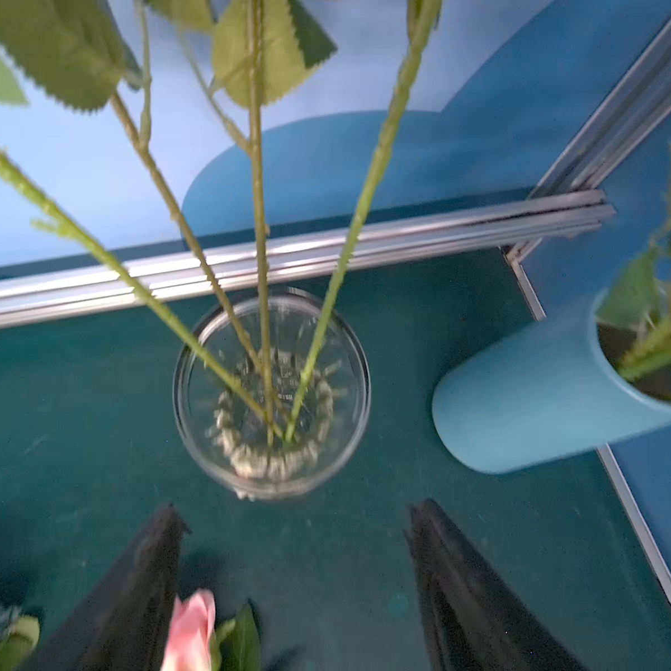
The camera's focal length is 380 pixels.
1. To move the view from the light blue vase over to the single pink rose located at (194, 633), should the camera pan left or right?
left
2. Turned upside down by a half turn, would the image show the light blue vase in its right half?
no
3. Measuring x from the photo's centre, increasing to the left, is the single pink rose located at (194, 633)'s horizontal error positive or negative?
positive
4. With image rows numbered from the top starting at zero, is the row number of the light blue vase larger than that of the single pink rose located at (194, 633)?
no
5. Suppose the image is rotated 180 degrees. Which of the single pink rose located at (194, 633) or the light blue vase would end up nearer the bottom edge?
the light blue vase
